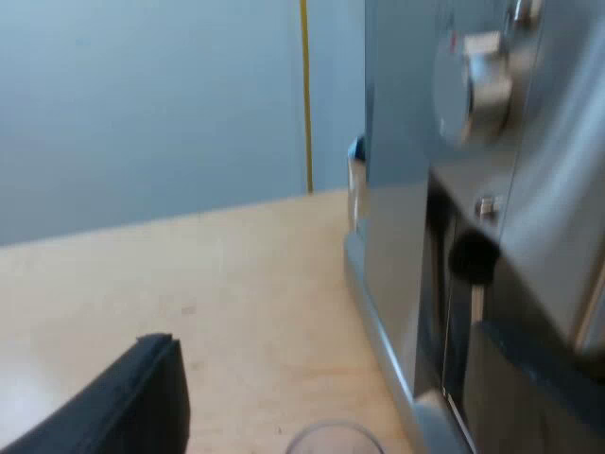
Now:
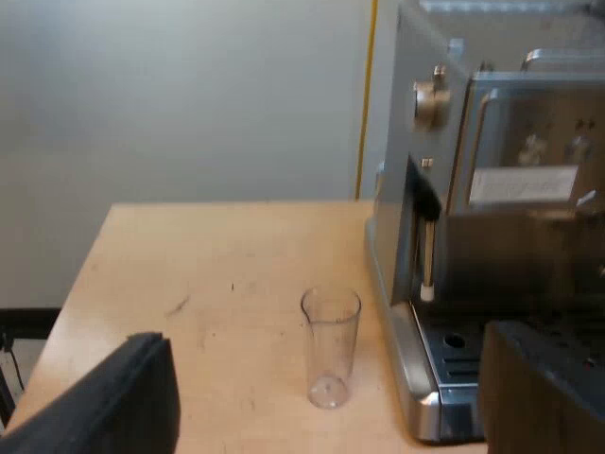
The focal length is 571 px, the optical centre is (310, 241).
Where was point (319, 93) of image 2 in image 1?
[246, 46]
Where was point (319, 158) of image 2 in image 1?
[258, 127]
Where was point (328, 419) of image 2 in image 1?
out of view
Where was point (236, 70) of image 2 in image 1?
[135, 29]
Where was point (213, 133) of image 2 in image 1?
[119, 114]
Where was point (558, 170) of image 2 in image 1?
out of view
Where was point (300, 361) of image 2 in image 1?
out of view
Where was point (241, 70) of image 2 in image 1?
[141, 28]
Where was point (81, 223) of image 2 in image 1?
out of view
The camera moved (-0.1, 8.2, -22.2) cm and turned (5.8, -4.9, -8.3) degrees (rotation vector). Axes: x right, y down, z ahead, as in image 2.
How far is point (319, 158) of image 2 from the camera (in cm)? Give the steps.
Match in image 1: (258, 127)
Lens distortion: small
With the camera's turn undone = (258, 127) rotated by (-5.8, 4.9, 8.3) degrees = (320, 184)
Parallax in y = 184 - 158 = 26 px
Pixels from centre = 184 - 241 = -57 px
Depth = (focal length * move down - pixels from centre * move ahead) / parallax = (571 * 8.2 - (-57) * (-22.2)) / 26 = (4682.2 - 1265.4) / 26 = 3416.8 / 26 = 131.4 cm
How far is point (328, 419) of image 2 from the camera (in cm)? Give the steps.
Match in image 1: out of view, so can't triangulate
Depth by eye ~ 52.1 cm
